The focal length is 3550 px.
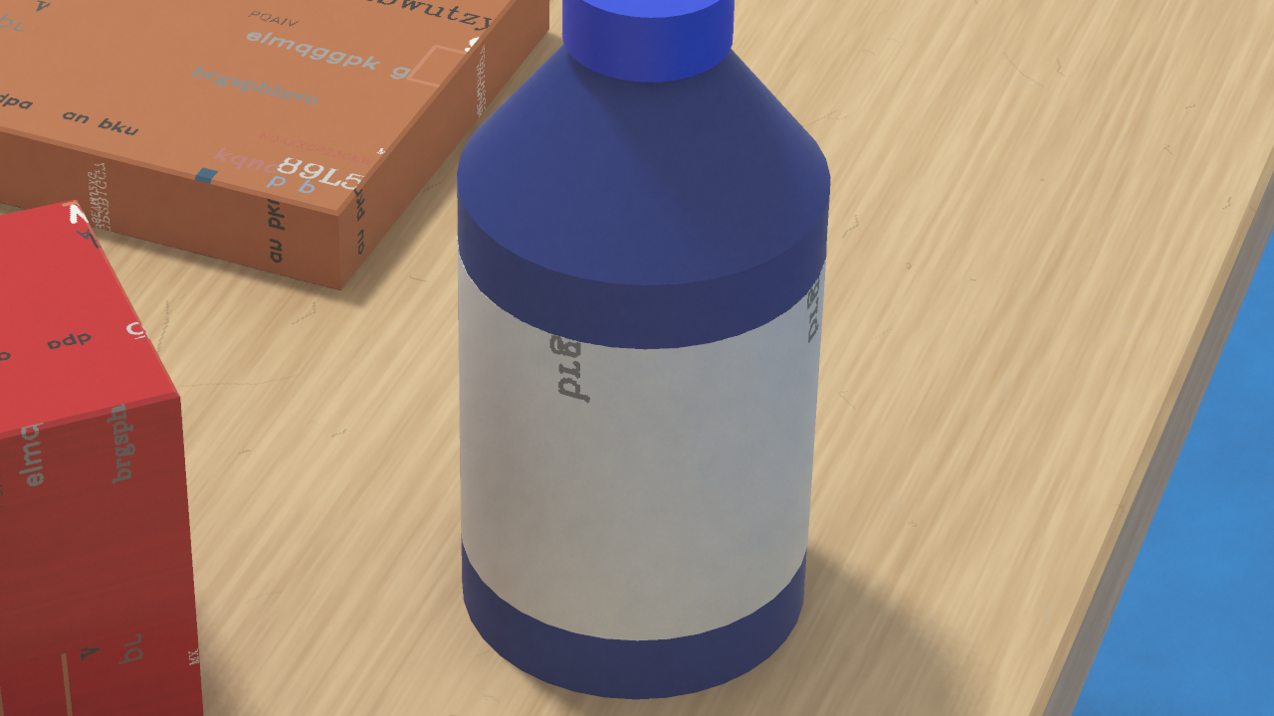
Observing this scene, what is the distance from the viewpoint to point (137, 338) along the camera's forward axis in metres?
0.631

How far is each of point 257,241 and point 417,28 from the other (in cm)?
7.6

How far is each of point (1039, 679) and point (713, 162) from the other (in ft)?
0.430

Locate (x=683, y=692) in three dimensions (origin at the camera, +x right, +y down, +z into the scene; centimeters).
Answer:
(0.9, 6.4, 67.3)

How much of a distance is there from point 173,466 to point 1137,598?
107.0cm

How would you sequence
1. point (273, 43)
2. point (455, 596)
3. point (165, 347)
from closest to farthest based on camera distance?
point (455, 596), point (165, 347), point (273, 43)

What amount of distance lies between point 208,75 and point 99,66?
2.5cm

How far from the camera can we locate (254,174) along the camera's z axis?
77.2 centimetres

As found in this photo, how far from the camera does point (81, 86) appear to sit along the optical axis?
0.799 meters

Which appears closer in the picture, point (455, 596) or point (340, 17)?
point (455, 596)

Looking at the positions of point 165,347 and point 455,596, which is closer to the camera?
point 455,596

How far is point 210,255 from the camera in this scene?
78.2cm

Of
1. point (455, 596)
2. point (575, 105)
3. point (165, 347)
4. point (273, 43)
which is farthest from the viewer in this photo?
point (273, 43)

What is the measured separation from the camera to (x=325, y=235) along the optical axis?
30.15 inches

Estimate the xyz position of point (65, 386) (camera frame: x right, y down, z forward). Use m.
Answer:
(-0.100, 0.005, 0.619)

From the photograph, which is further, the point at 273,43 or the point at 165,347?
the point at 273,43

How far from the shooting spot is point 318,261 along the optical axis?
77.1cm

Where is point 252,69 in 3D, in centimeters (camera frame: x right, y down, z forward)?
(-8.7, -6.6, 80.6)

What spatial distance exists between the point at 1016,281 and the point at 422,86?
0.141 metres

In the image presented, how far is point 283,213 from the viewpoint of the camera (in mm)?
767

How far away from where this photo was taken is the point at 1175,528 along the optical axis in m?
1.687

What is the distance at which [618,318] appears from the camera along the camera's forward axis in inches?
24.34

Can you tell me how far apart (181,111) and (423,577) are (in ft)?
0.482
